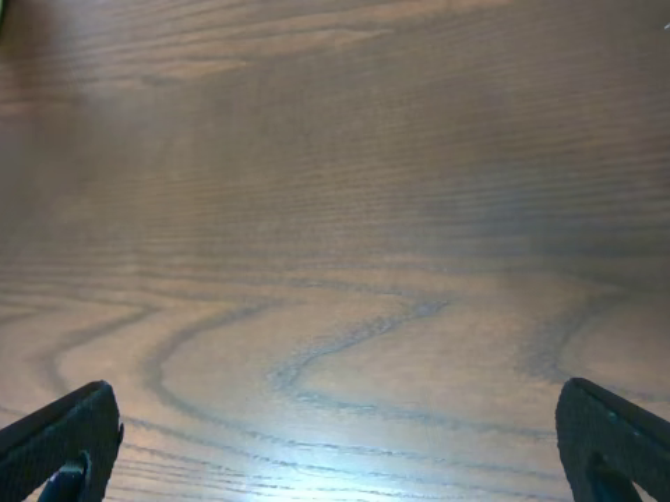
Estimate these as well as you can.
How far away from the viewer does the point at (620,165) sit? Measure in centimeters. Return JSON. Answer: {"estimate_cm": 23.3}
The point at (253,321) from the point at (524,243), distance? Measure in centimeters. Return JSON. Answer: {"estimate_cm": 16.3}
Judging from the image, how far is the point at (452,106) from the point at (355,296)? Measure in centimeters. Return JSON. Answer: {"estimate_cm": 12.8}
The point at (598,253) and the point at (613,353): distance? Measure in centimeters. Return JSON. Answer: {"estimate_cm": 4.9}
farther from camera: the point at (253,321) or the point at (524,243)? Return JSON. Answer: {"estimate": "point at (253,321)"}
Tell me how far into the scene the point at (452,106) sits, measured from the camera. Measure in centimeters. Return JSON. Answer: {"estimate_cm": 27.2}
